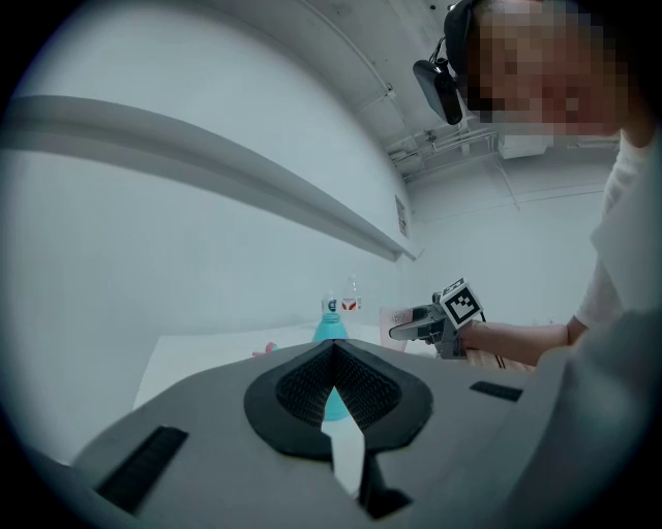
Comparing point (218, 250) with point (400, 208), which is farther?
point (400, 208)

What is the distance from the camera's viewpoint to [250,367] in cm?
6.4

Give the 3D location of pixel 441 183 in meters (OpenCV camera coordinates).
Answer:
(1.914, -1.448, 2.245)

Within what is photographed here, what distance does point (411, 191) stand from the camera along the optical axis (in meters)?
2.601

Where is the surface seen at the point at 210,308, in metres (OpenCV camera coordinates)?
(-0.465, 0.165, 0.496)

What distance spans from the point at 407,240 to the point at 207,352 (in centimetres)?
226.3

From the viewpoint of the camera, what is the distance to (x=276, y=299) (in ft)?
2.355

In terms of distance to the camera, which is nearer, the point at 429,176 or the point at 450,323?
the point at 450,323

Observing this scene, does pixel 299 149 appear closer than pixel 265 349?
No

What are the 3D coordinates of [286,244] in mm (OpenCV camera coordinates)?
(-243, -110, 795)

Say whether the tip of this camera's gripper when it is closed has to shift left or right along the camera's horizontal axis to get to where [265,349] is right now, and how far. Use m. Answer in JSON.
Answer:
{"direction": "left", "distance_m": 0.199}

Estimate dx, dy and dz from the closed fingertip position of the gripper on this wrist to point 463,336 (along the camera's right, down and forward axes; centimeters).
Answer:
(25.5, 9.0, 13.3)

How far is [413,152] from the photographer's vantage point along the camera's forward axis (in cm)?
197.6

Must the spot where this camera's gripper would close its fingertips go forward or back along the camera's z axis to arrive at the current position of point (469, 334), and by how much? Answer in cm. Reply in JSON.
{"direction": "forward", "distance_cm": 12.8}

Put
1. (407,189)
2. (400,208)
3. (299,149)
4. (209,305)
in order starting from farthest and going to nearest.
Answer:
(407,189) → (400,208) → (299,149) → (209,305)

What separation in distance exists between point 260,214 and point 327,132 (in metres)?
0.820

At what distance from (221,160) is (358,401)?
34.54 inches

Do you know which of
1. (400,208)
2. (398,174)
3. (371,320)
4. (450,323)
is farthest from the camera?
(398,174)

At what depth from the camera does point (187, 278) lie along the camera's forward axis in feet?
1.472

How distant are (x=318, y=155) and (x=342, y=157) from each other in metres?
0.306

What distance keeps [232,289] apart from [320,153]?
90.7cm

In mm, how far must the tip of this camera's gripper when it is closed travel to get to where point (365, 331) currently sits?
585

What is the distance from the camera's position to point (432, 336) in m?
0.274

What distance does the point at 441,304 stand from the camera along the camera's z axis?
253 mm

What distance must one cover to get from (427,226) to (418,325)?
8.698 feet

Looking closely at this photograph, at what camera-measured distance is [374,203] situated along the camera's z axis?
1353mm

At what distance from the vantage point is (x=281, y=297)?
2.423 ft
